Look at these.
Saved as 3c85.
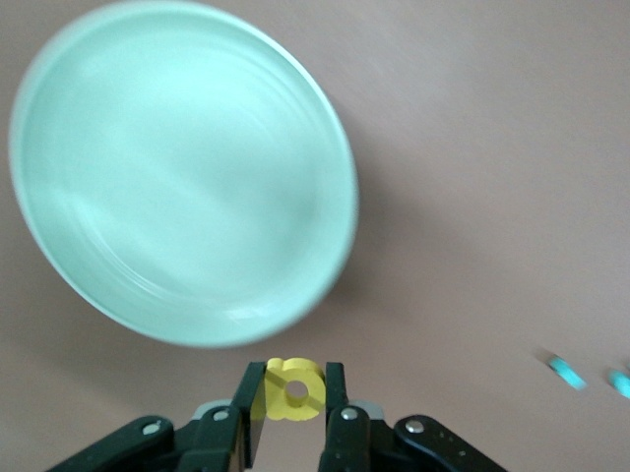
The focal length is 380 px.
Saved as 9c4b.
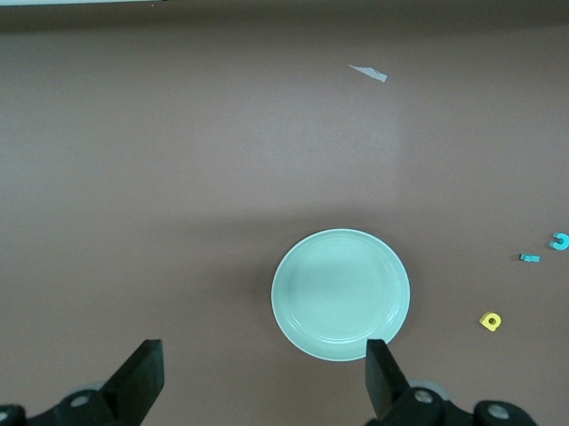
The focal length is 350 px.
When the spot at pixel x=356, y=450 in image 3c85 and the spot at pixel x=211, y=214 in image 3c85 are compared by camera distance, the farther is the spot at pixel x=211, y=214 in image 3c85.
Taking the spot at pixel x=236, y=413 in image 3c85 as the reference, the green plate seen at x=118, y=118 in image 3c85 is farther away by 0.108 meters.
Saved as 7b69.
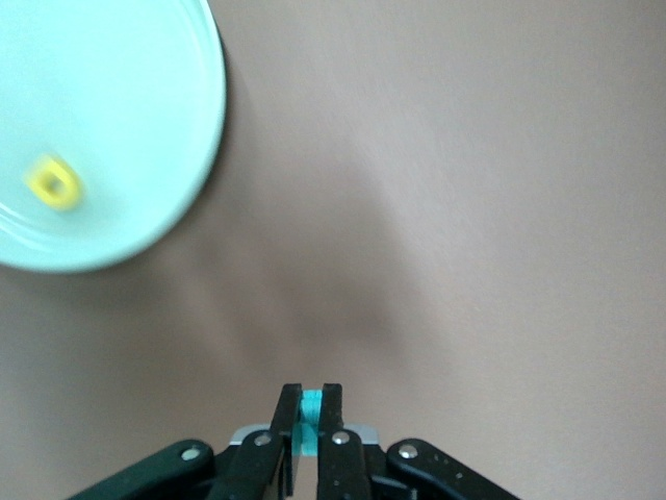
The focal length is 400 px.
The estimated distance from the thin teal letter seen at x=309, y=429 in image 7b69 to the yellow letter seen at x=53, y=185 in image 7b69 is 0.202 meters.
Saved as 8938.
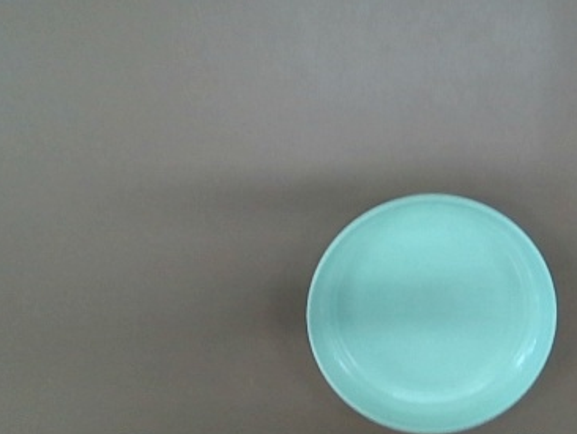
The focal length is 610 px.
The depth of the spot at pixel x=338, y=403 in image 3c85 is 0.126 meters.
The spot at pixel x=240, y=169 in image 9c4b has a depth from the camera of 0.501 meters.
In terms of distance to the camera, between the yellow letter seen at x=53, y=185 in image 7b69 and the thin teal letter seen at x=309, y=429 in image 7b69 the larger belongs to the yellow letter.
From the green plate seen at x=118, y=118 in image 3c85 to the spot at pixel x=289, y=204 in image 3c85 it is 0.114 meters.
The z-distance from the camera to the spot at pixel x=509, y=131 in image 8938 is 0.461 meters.
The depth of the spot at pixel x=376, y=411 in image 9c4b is 0.130 meters.
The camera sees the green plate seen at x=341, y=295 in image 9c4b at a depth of 0.513 meters.
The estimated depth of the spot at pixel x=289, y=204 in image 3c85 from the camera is 0.237 meters.
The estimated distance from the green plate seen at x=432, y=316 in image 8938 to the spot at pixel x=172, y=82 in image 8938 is 0.281 meters.
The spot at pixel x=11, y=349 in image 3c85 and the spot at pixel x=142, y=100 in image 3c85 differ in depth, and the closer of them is the spot at pixel x=142, y=100 in image 3c85.
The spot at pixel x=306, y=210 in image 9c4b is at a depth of 0.505 meters.
